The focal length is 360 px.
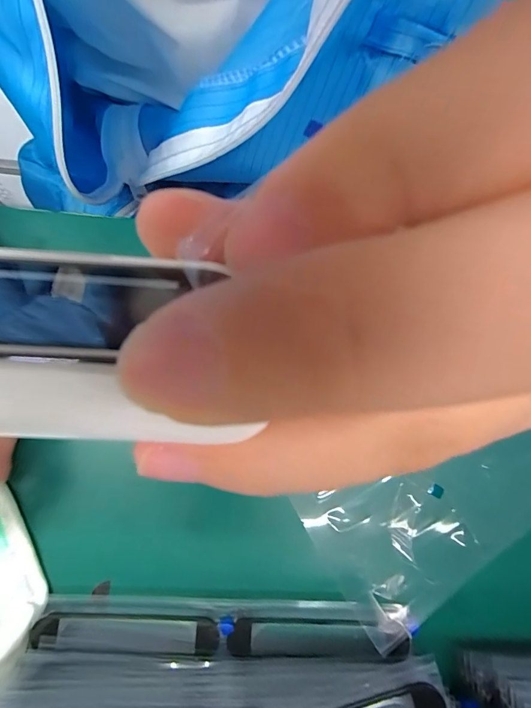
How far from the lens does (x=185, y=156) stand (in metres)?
0.182

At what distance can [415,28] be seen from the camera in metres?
0.140

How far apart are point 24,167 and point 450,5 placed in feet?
1.058

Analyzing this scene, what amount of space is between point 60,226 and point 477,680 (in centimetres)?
30.3

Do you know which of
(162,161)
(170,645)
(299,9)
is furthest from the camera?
(162,161)

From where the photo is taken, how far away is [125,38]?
7.44 inches

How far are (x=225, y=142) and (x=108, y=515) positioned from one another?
0.655 feet

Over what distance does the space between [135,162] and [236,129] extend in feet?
0.316

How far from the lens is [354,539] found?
182 mm

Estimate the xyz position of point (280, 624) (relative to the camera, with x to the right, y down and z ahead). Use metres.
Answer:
(0.007, 0.122, 0.162)

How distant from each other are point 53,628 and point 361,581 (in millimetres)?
140

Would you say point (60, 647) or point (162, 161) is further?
point (162, 161)

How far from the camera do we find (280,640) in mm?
160

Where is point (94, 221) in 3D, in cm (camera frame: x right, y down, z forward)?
(-10.1, -7.8, 21.3)

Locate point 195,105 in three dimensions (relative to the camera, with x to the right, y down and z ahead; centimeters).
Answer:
(-3.4, -12.2, 17.6)

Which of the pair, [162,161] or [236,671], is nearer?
[236,671]

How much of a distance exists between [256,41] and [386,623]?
0.862 ft

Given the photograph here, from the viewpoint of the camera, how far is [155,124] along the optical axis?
0.220 meters

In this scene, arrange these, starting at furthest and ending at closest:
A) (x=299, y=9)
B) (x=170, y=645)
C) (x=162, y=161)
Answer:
(x=162, y=161)
(x=170, y=645)
(x=299, y=9)

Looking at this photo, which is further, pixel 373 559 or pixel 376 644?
pixel 373 559

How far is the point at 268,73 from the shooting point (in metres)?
0.152

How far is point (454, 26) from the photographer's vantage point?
5.29 inches

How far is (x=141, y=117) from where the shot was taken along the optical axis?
0.220m
